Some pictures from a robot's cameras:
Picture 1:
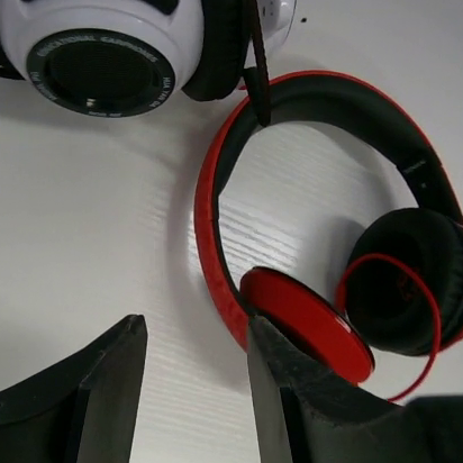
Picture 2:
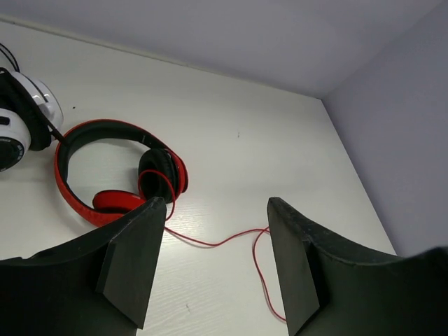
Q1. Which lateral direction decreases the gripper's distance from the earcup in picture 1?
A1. Right

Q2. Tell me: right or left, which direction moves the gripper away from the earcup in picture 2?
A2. Right

